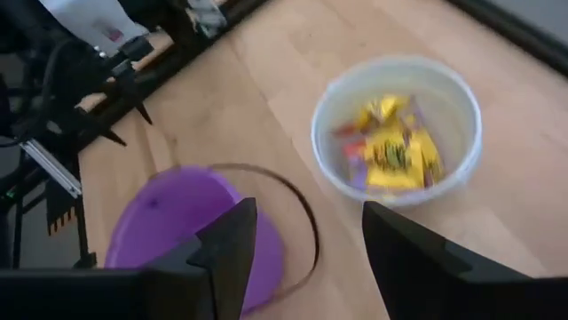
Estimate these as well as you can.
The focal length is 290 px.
- What is the remaining forward travel for the fingers to reach the white bucket seen at 397,129?
- 176 millimetres
- In the left-right direction, how far is the white bucket seen at 397,129 from the fingers?
- 97 millimetres to the right
